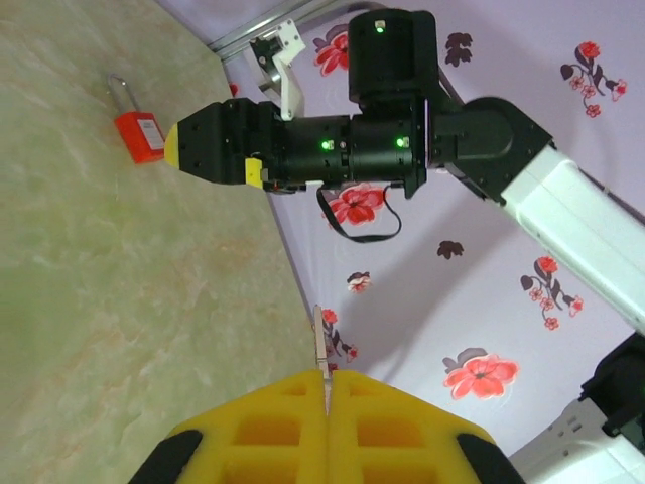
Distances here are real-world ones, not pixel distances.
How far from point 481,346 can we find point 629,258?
0.426m

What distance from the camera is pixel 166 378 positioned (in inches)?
12.60

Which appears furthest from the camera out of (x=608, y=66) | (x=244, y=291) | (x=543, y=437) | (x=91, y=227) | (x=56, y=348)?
(x=608, y=66)

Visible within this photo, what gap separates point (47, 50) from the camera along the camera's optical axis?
0.324 meters

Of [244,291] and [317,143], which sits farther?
[244,291]

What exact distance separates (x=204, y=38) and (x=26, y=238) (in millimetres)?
593

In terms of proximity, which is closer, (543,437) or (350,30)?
(350,30)

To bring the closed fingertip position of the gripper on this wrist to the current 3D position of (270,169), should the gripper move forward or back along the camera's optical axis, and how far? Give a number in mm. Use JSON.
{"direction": "forward", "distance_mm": 215}

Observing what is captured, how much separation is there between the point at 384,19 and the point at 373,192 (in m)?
0.421

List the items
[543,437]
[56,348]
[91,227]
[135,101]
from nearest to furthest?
[56,348] < [91,227] < [543,437] < [135,101]

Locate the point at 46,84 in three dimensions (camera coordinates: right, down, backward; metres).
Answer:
(-0.218, -0.124, -0.310)

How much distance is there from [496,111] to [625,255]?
0.436 ft

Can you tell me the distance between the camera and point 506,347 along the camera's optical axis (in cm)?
64.9

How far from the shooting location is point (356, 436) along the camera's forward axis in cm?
6.3

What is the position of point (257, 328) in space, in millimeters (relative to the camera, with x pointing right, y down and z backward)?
(-81, 108, -496)

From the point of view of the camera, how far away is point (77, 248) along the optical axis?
0.283 meters

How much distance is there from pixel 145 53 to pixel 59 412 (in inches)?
16.15

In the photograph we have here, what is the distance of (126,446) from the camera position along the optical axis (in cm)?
26.3

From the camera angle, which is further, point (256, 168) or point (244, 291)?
point (244, 291)

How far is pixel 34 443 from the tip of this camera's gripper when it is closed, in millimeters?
211

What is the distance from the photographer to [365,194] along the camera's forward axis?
0.704m

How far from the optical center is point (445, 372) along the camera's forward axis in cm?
67.2

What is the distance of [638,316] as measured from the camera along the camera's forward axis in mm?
274

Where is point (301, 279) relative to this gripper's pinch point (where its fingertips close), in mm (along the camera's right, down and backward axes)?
(-39, 41, -638)

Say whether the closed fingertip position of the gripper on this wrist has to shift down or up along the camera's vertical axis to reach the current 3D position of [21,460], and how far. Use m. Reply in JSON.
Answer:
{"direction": "down", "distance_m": 0.084}

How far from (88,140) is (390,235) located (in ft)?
1.597

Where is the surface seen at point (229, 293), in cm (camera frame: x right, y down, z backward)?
(-10.8, 6.1, -46.0)
